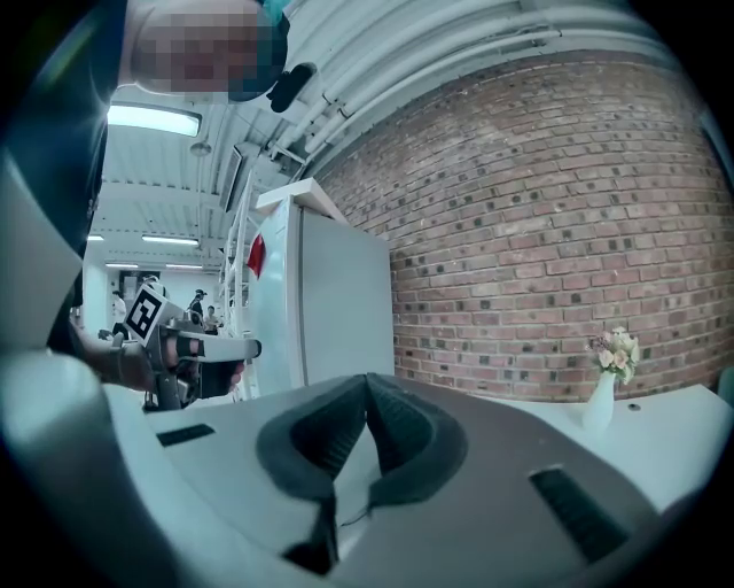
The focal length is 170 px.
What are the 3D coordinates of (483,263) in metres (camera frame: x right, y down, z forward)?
(0.495, -0.121, 0.639)

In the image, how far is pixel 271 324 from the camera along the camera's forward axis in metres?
0.541

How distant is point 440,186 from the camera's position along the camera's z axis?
74.9cm

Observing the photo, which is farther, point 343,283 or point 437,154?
point 437,154

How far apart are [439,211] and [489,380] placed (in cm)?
79.9

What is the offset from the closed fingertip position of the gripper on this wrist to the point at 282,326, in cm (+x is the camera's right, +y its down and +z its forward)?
(-23.1, 4.6, 36.6)

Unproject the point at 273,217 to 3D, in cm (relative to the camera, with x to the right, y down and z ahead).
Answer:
(-32.0, -26.3, 54.1)

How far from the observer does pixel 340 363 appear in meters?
0.592

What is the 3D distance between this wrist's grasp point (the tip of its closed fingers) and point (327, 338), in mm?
480

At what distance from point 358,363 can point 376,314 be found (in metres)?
0.230

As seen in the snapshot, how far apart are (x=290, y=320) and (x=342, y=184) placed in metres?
1.253

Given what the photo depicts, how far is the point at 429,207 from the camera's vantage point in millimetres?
796

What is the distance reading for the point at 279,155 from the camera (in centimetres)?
132.0

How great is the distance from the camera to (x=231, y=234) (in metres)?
1.354

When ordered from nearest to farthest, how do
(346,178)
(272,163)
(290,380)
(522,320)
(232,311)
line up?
(290,380), (522,320), (232,311), (346,178), (272,163)

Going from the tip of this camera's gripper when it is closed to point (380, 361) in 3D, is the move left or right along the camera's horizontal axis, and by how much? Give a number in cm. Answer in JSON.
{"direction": "right", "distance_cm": 7.8}

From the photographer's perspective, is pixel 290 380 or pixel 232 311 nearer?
pixel 290 380

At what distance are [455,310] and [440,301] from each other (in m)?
0.080

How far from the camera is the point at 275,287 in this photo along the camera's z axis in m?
0.504

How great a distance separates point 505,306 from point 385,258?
0.573m

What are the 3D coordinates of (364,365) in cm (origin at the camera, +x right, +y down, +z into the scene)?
(-0.3, 30.2, 68.7)

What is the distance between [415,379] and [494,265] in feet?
2.174

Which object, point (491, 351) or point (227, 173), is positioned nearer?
point (491, 351)

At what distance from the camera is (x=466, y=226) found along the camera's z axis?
0.681 meters

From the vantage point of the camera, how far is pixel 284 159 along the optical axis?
55.37 inches

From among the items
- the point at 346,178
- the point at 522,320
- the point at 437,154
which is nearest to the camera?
the point at 522,320

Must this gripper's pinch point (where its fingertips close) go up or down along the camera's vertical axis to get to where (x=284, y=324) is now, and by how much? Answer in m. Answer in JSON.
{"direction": "down", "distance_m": 0.037}
